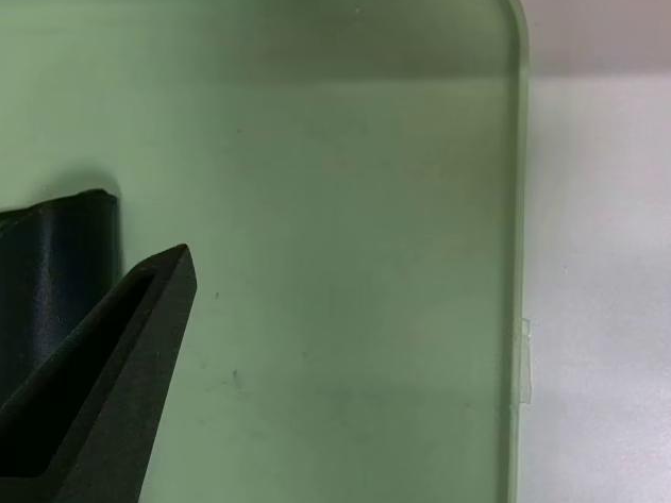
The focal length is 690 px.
### Estimate the real-world distance between point (5,290) and point (436,448).
About 16.4 cm

### Compute the norm of the vector from point (287,115) to point (198,191).
About 4.6 cm

### Depth of point (268,188) from the viewer?
About 26.5 cm

### distance camera point (5,290)
About 25.4 cm

### distance from camera to point (426,126)?
About 24.8 cm

### Range to point (436,448)?
About 25.0 cm

